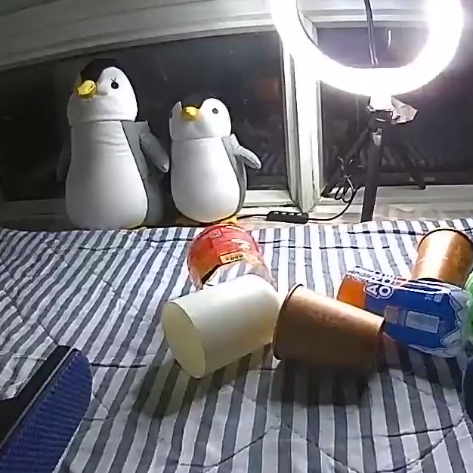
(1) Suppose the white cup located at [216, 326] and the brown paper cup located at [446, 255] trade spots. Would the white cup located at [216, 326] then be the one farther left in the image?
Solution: no
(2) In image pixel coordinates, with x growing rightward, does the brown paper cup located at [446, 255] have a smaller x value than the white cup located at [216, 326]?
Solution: no
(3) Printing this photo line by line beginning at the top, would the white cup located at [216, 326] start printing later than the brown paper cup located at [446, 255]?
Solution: yes
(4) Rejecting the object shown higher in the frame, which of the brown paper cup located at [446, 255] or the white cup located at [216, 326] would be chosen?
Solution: the white cup
